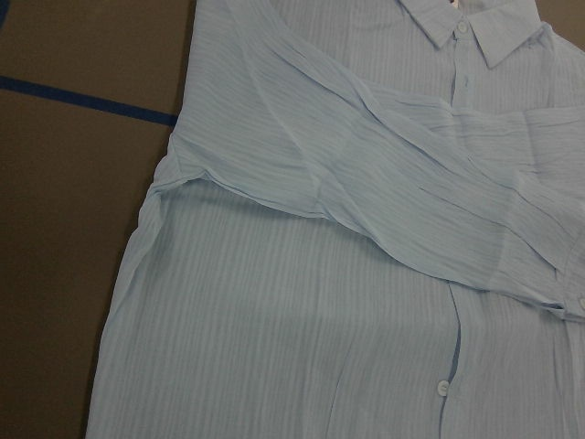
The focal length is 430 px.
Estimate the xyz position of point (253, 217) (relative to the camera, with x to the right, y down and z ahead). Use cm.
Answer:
(-3.1, -0.4, 33.5)

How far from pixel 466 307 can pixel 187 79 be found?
303 mm

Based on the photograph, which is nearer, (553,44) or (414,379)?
(414,379)

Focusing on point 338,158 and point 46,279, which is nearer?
point 46,279

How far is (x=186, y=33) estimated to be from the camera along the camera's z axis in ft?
1.18

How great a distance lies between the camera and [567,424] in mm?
368

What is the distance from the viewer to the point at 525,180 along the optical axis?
0.42 meters

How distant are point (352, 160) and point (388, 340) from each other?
0.15 metres

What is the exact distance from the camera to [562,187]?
435mm

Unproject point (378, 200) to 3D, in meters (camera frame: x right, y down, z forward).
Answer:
(0.074, -0.018, 0.367)

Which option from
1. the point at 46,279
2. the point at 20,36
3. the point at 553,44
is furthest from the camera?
the point at 553,44

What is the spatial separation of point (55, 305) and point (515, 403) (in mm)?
369

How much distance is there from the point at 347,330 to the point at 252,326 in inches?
2.92

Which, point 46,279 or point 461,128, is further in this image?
point 461,128

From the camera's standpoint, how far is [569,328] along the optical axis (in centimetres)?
39.6

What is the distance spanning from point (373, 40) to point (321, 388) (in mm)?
323

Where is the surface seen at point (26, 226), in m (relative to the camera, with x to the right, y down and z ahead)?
(-0.181, 0.003, 0.288)

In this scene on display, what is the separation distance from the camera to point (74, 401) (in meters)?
0.27

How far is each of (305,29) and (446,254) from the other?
24.3cm

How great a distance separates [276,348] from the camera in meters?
0.31

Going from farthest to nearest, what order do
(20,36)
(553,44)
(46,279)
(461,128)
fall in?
1. (553,44)
2. (461,128)
3. (20,36)
4. (46,279)

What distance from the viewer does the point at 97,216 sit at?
30.3 cm

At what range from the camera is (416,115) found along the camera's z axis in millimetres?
406
